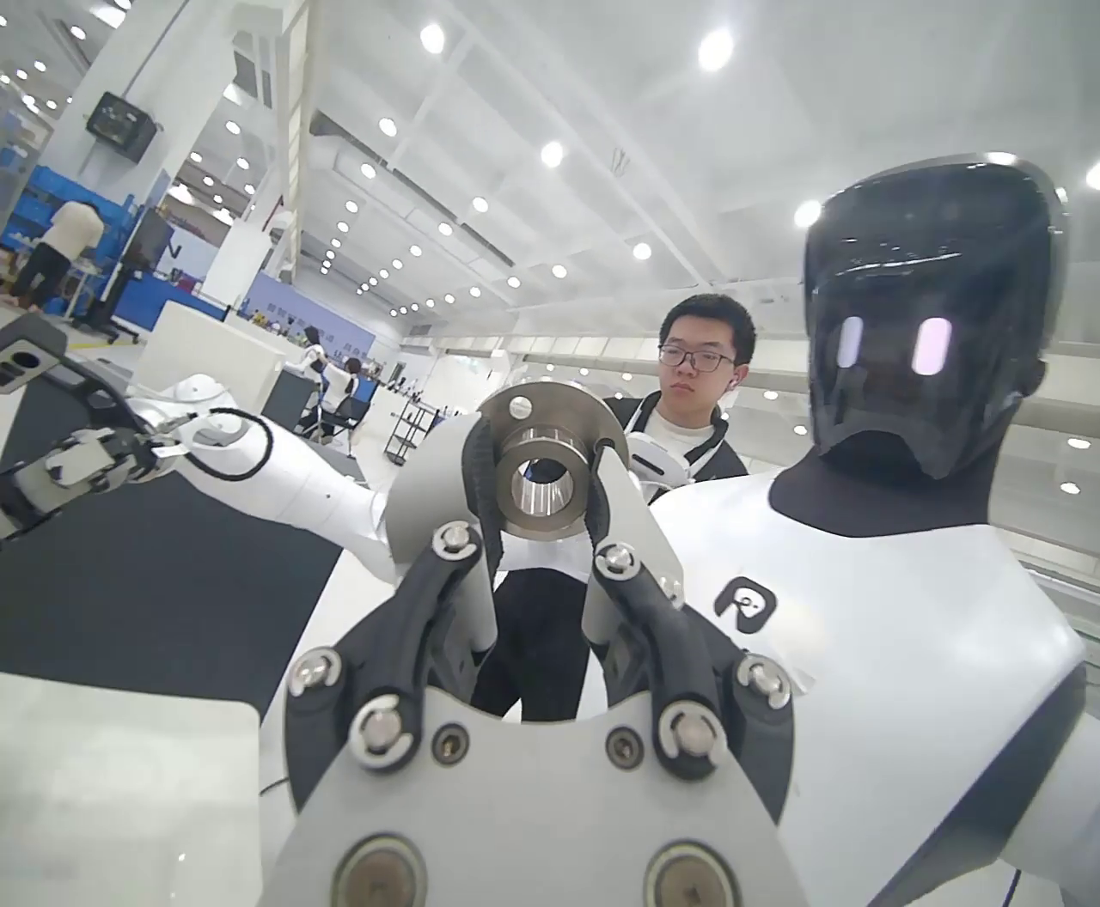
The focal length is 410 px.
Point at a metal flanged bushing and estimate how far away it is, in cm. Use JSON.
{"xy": [547, 420], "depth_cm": 13.2}
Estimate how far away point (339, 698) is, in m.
0.07
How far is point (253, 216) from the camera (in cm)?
595.5
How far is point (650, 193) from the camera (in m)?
4.79
